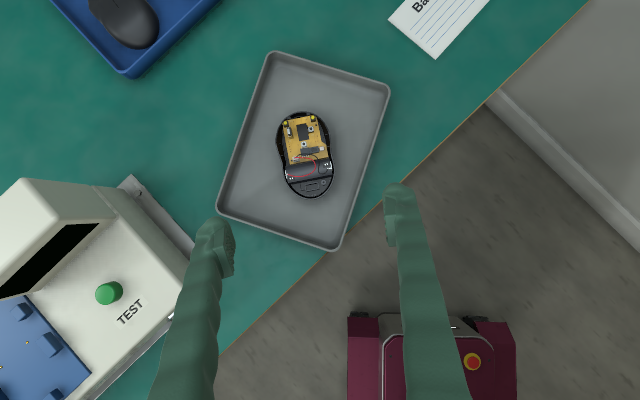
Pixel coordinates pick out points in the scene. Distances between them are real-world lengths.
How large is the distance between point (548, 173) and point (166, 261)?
4.319 ft

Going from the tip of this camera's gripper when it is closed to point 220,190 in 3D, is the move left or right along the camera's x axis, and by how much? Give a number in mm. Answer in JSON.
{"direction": "left", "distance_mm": 104}

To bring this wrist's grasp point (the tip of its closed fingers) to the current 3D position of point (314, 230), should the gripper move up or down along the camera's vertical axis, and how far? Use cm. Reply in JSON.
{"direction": "down", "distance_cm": 2.5}

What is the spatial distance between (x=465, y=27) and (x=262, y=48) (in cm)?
24.8

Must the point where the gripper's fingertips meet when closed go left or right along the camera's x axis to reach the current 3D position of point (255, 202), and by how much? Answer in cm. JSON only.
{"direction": "left", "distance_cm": 6.9}

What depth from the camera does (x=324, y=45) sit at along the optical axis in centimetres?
33.4

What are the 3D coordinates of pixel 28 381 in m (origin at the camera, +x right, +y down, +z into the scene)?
(-0.293, 0.182, 0.274)

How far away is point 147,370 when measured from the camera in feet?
1.06

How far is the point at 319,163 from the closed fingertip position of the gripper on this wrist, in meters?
0.14

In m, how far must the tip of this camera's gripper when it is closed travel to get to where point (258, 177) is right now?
0.17

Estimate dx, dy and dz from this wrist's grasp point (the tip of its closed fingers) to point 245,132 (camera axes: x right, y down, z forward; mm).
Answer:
(-80, -90, 147)

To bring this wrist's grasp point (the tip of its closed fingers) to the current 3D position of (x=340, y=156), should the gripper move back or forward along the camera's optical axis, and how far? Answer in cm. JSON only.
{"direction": "forward", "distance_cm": 15.1}

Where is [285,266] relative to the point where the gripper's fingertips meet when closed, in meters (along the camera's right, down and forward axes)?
(-0.033, 0.068, 0.150)

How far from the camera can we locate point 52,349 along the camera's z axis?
26.6cm

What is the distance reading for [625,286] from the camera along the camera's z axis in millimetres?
1032

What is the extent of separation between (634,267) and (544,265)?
0.33m

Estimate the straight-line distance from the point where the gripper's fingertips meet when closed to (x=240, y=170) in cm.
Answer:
18.3

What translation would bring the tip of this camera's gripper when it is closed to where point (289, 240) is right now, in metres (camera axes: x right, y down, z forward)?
(-0.028, 0.037, 0.151)

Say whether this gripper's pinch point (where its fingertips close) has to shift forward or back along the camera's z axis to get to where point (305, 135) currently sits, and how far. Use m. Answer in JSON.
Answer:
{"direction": "forward", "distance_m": 0.151}

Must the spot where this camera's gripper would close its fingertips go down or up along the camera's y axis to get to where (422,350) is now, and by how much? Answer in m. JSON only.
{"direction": "down", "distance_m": 0.024}
